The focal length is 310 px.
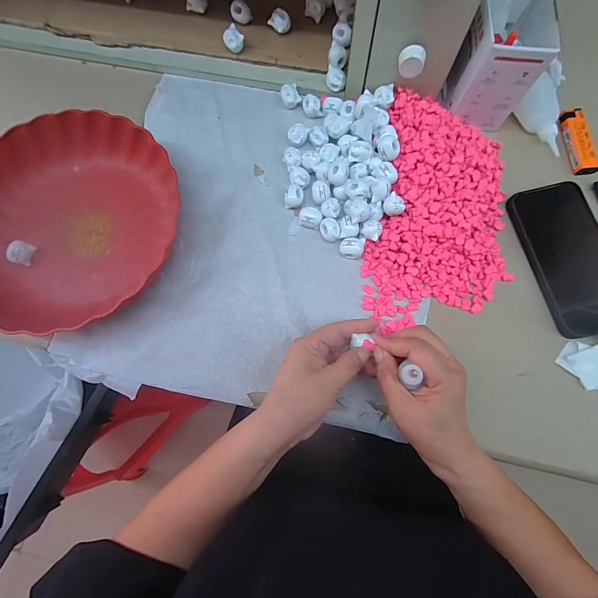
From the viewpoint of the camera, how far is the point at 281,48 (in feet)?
1.308

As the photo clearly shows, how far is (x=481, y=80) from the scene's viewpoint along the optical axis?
1.043 feet

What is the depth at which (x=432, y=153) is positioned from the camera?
0.327 meters

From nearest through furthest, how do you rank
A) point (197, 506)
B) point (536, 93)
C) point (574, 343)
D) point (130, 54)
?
point (197, 506) < point (574, 343) < point (536, 93) < point (130, 54)

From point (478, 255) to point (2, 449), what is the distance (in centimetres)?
81.7

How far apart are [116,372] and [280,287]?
18.8 cm

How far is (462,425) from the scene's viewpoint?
0.253 metres

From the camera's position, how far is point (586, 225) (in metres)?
0.339

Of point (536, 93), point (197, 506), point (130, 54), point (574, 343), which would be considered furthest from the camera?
point (130, 54)

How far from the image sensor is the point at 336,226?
1.107ft

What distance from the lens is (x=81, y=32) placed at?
0.418 metres

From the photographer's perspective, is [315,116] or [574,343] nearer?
[574,343]

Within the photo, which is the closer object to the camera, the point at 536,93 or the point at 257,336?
the point at 257,336

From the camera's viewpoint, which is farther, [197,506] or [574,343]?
[574,343]

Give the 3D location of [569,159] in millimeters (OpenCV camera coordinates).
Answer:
(315, -163, 365)

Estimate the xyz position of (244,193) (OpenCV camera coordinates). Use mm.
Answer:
(-63, -123, 363)

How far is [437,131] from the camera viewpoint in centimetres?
33.4

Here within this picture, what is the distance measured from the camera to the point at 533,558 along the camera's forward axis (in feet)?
0.792

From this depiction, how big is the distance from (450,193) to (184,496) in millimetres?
373

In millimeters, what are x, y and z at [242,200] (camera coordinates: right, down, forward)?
(-66, -113, 361)

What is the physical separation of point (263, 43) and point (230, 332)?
371 millimetres

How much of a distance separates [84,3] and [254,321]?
50.9 cm

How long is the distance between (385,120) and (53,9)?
481mm
